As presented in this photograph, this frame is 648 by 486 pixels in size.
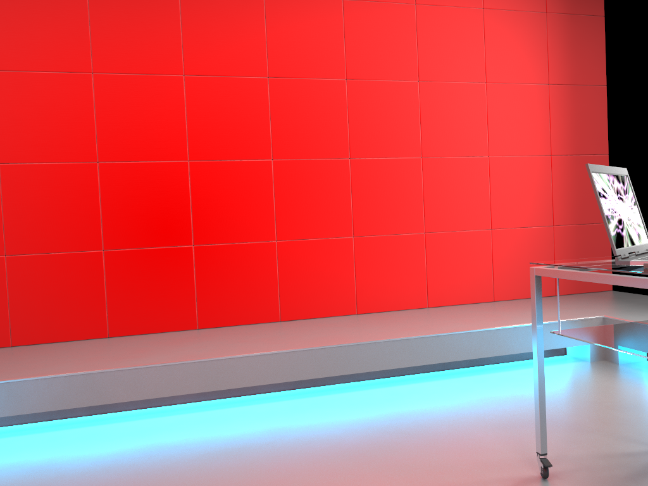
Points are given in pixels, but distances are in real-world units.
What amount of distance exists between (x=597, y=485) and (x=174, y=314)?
2352 mm

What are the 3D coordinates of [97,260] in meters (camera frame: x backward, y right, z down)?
(-3.18, -1.29, 0.10)

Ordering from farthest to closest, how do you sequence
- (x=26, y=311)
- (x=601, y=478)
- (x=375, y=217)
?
(x=375, y=217)
(x=26, y=311)
(x=601, y=478)

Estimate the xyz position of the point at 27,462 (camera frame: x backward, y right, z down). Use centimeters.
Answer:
(-211, -111, 83)

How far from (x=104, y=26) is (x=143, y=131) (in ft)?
2.02

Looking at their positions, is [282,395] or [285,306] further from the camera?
[285,306]

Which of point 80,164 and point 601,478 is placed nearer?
point 601,478

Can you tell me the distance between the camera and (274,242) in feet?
11.3

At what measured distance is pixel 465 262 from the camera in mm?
3809

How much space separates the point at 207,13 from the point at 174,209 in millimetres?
1171

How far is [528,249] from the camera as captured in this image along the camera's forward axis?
394cm

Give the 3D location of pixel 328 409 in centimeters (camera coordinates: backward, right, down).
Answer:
(-255, 2, 76)

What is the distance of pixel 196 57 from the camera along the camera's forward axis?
10.8 ft

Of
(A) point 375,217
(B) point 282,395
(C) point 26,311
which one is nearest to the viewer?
(B) point 282,395

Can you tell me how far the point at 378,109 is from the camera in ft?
11.9

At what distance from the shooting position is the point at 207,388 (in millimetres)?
2573

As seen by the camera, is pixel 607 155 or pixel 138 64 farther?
pixel 607 155

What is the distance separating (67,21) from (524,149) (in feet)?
9.82

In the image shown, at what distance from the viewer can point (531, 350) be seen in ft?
9.95

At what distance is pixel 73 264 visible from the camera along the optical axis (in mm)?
3148

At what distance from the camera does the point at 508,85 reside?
152 inches

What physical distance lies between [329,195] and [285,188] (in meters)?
0.28

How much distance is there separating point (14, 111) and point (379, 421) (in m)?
2.51
